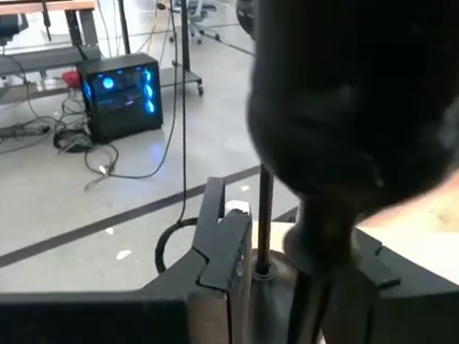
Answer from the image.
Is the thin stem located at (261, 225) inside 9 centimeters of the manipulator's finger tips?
Yes.
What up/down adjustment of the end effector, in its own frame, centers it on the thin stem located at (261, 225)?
Down: 2.6 centimeters.
